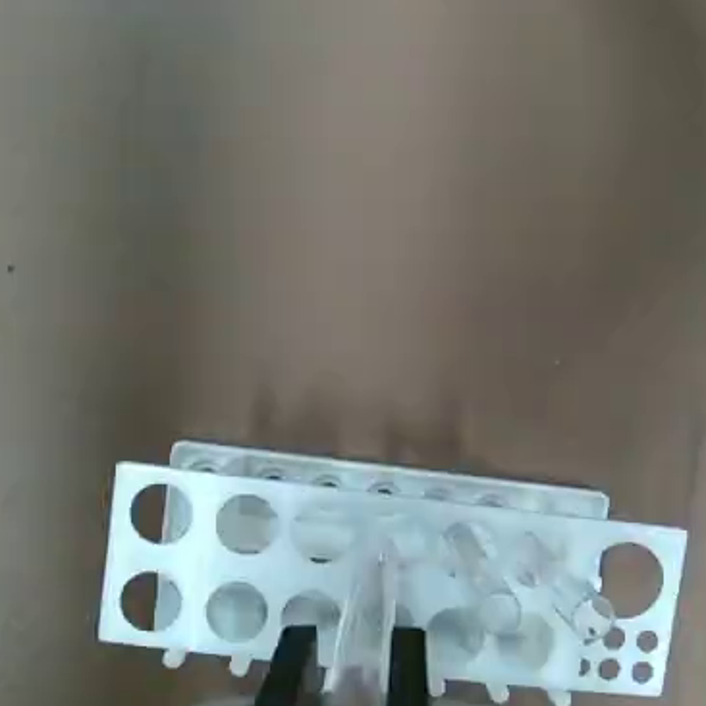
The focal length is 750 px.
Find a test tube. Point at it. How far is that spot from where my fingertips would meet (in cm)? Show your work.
Where the fingertips would meet: pixel (357, 668), depth ~ 15.6 cm
Test tube: pixel (498, 612), depth ~ 29.1 cm
Ahead = object depth - fingertip depth = 29.1 - 15.6 = 13.5 cm
Right of the fingertips ~ 4.8 cm
Down from the fingertips ~ 2.2 cm
Distance = sqrt(ahead**2 + right**2 + down**2) = sqrt(13.5**2 + 4.8**2 + 2.2**2) = 14.5 cm
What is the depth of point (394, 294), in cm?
37.5
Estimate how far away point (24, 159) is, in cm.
35.9
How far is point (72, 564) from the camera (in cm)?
37.5
